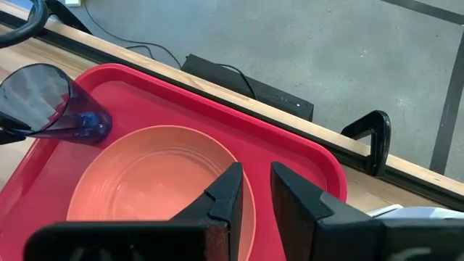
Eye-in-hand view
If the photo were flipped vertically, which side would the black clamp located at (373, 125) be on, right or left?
right
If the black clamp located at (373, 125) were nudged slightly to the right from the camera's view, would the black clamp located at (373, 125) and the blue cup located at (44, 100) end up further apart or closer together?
further apart
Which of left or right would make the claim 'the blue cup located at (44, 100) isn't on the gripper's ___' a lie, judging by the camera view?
left
